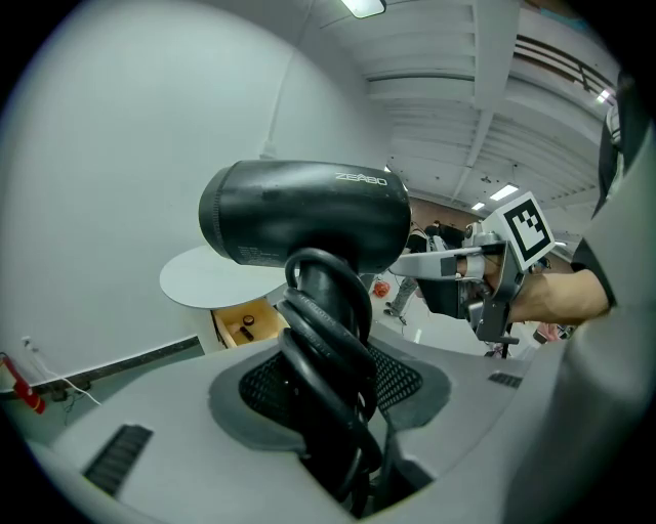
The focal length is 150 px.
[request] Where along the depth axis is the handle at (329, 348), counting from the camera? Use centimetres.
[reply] 7.7 cm
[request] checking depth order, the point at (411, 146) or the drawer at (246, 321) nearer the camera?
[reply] the drawer at (246, 321)
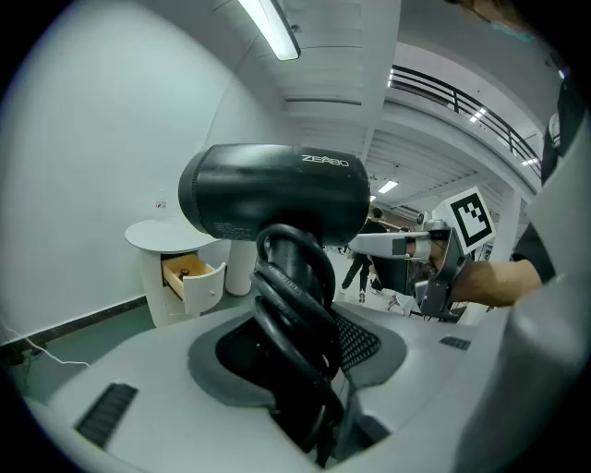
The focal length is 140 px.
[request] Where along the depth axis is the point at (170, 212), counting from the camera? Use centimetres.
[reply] 87.0 cm
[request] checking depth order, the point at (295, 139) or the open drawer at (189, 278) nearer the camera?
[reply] the open drawer at (189, 278)
